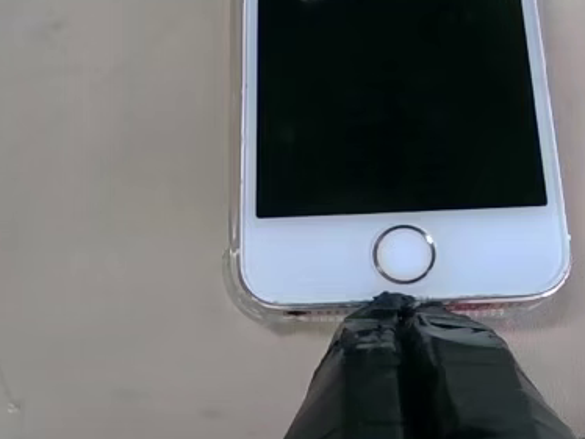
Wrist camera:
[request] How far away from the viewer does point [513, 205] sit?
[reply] roughly 0.11 meters
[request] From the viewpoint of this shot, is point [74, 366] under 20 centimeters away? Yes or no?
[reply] yes
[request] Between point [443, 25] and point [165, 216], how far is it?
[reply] roughly 0.07 meters
